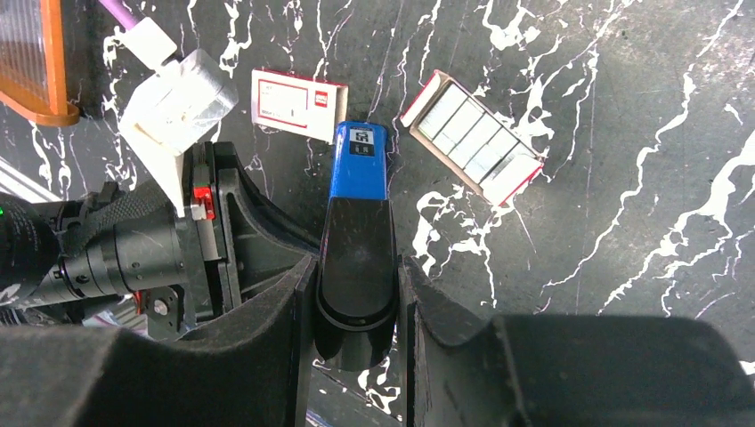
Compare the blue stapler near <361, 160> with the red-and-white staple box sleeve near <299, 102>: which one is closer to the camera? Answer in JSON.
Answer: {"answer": "blue stapler"}
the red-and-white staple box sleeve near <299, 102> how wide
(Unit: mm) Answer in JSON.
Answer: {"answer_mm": 37}
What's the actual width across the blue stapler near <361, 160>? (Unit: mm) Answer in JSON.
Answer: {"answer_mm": 26}
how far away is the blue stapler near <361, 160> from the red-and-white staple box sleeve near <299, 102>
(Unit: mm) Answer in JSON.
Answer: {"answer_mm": 95}
